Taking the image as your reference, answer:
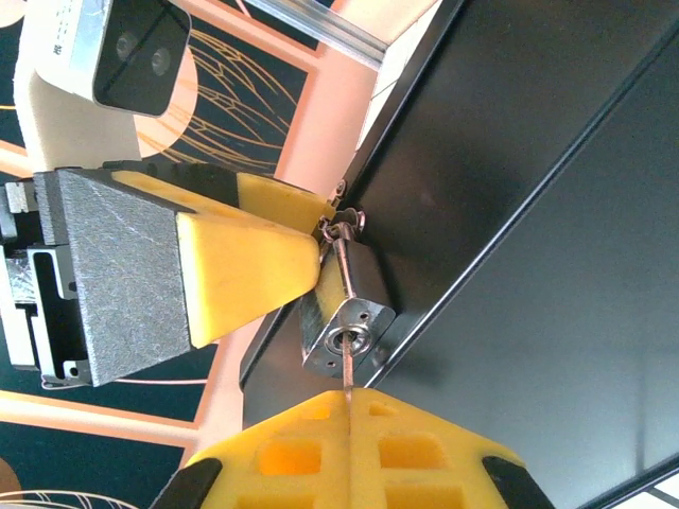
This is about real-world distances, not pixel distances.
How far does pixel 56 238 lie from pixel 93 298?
0.02 metres

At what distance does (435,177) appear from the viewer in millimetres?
127

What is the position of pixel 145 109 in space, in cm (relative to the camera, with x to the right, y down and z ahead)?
(-7.7, -5.9, 16.5)

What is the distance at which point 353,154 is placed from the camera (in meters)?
0.80

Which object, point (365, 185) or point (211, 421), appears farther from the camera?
point (211, 421)

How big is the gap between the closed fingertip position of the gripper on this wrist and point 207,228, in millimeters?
55

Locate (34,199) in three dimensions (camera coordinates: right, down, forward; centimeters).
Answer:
(-9.3, -1.8, 12.6)

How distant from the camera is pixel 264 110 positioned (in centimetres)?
74.5

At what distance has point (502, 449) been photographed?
0.213 ft

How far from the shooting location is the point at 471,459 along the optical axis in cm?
6.2

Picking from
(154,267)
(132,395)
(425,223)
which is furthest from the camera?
(132,395)

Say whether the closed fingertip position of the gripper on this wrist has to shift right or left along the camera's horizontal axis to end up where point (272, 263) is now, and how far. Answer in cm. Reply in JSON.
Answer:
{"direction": "left", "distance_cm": 2.0}

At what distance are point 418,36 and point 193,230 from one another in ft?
2.07

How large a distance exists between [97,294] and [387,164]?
10.2cm

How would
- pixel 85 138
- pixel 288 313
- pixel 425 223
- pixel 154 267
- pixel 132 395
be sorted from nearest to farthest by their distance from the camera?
pixel 154 267, pixel 425 223, pixel 85 138, pixel 288 313, pixel 132 395

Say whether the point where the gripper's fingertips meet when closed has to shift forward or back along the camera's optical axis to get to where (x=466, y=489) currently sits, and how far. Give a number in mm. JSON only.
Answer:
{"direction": "back", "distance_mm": 36}

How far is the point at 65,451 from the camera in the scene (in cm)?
64.0

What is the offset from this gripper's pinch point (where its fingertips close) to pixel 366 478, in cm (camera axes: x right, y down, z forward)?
(0.2, -0.3, -3.4)

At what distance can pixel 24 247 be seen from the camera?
5.12 inches

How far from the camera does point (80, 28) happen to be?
13.6 cm

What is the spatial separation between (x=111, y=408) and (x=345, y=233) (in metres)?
0.67

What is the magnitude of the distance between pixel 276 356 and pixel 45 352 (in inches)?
3.67

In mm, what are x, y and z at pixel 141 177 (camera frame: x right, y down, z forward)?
(-60, -25, 128)

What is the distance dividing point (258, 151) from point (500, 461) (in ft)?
2.41

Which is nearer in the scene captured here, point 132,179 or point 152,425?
point 132,179

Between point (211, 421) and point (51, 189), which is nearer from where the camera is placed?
point (51, 189)

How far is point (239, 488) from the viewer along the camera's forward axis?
2.28 inches
